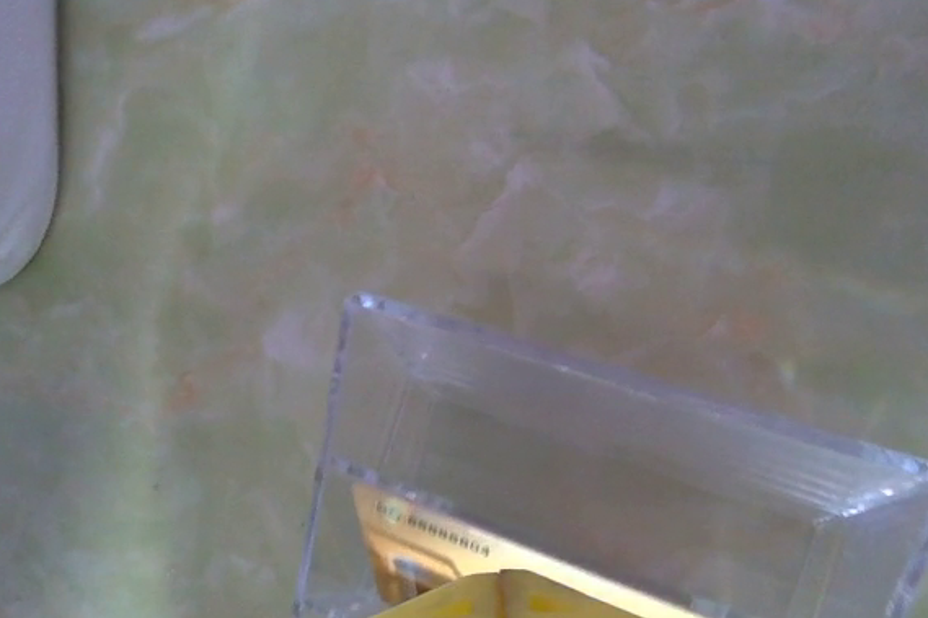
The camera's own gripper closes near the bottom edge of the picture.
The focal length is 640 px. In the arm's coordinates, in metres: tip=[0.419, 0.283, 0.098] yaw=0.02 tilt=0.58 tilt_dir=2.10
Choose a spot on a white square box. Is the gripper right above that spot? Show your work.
White square box: at (4, 110)
Going straight down, the gripper lands at: (590, 511)
Gap right in the image ≈ -0.181 m
Gap up in the image ≈ 0.126 m
Image right, in the arm's axes = (cos(yaw), sin(yaw)) = (cos(0.02), sin(0.02)) = (1.000, 0.020)
Image up, in the arm's axes = (-sin(yaw), cos(yaw)) = (-0.020, 1.000)
Move = gap right × image right + gap up × image up = -0.181 × (1.000, 0.020) + 0.126 × (-0.020, 1.000) = (-0.184, 0.122) m
Goal = tip + move = (0.419, 0.283) + (-0.184, 0.122) = (0.235, 0.405) m
Length of the move = √((-0.184)² + 0.122²) = 0.221 m
Lined up (within 0.02 m)? 0.221 ≥ 0.02, so no
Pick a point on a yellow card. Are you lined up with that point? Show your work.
Yellow card: at (436, 553)
Going straight down, the gripper lands at: (590, 511)
Gap right in the image ≈ -0.024 m
Gap up in the image ≈ -0.002 m
Image right, in the arm's axes = (cos(yaw), sin(yaw)) = (cos(0.02), sin(0.02)) = (1.000, 0.020)
Image up, in the arm's axes = (-sin(yaw), cos(yaw)) = (-0.020, 1.000)
Move = gap right × image right + gap up × image up = -0.024 × (1.000, 0.020) + (-0.002) × (-0.020, 1.000) = (-0.024, -0.002) m
Goal = tip + move = (0.419, 0.283) + (-0.024, -0.002) = (0.395, 0.281) m
Length of the move = √((-0.024)² + (-0.002)²) = 0.024 m
Lined up (within 0.02 m)? 0.024 ≥ 0.02, so no
